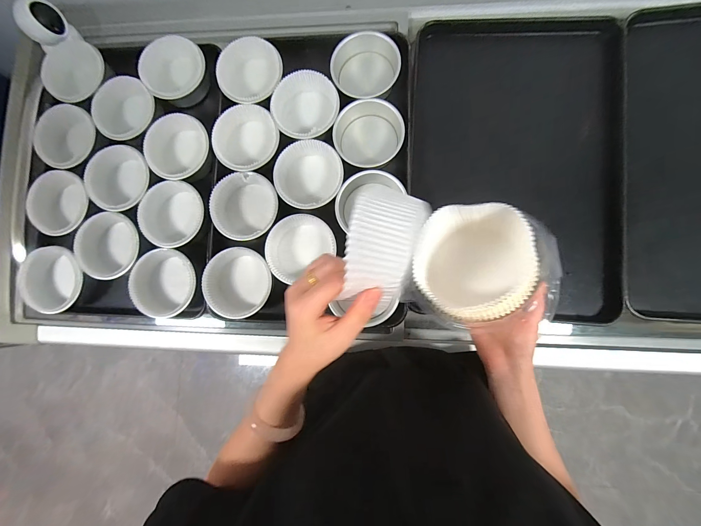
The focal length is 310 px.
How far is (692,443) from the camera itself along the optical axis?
47.70 inches

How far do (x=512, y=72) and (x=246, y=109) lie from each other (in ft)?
1.809

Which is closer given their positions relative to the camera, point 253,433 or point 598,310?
point 253,433

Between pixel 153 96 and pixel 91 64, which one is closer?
pixel 153 96

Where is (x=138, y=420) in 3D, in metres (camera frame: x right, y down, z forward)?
(-0.969, 0.723, 1.405)

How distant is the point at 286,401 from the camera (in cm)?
29.8

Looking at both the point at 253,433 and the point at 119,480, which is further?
the point at 119,480

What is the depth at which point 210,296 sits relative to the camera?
0.603m

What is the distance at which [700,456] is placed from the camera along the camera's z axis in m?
1.192

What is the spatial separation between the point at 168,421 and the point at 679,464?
7.001 ft

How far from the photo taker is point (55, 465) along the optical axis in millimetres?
1371

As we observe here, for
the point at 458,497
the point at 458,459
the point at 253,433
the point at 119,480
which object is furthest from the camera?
the point at 119,480

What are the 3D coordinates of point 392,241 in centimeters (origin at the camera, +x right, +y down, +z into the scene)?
(3.5, -1.7, 25.2)

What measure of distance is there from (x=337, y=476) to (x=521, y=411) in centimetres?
25.4

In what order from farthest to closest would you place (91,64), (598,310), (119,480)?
(119,480) → (91,64) → (598,310)

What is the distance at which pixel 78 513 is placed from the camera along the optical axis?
135.2 centimetres

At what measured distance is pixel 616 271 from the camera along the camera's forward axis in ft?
1.875

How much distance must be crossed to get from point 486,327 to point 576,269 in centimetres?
32.5

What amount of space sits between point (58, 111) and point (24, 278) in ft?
1.225

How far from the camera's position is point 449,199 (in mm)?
647

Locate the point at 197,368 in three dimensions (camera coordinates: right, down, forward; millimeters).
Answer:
(-721, 499, 1449)

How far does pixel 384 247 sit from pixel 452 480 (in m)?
0.177

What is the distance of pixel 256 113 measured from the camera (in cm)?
66.3
